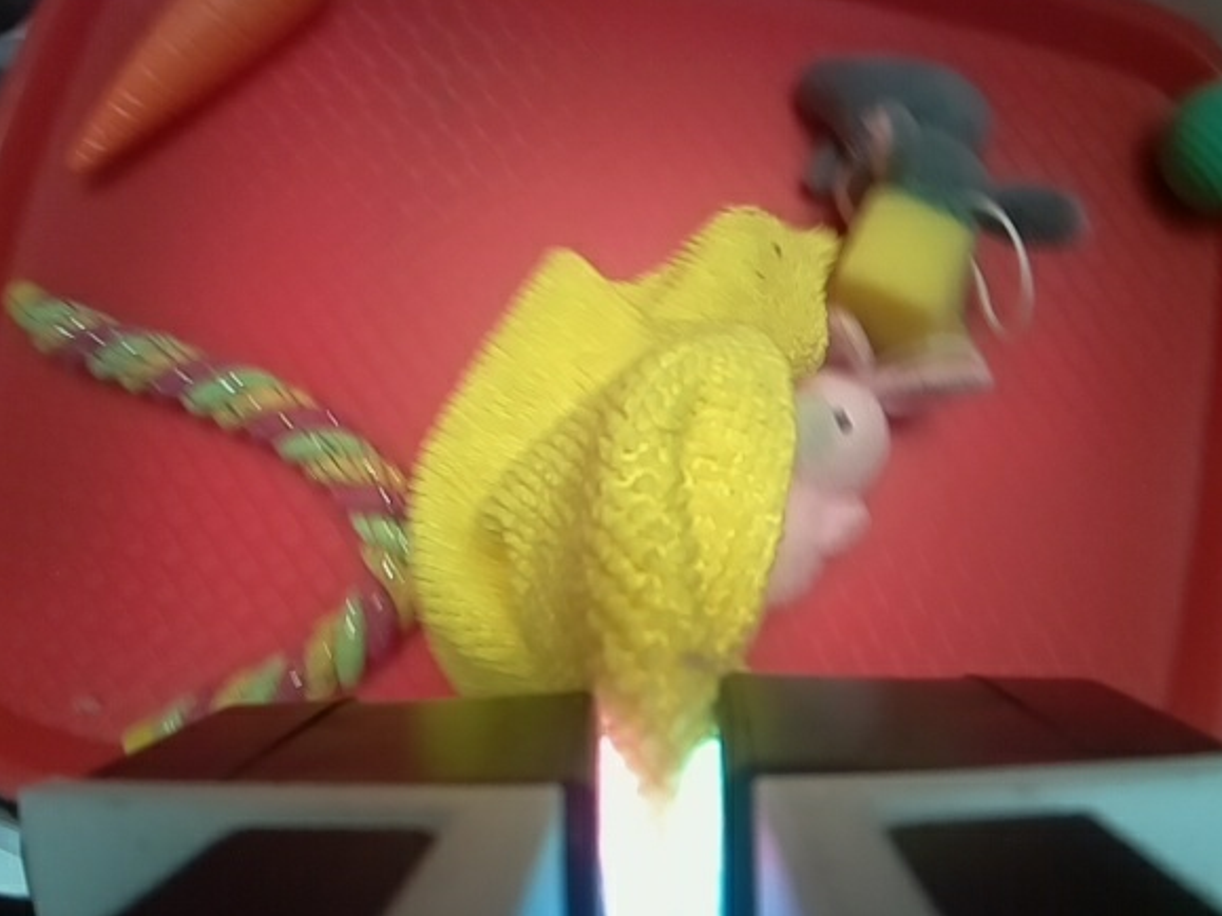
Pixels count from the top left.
the yellow block at pixel (904, 262) - width - 3.4 cm.
the toy carrot range from camera - 18.4 cm.
distance camera to the yellow block at pixel (904, 262) - 17.6 cm.
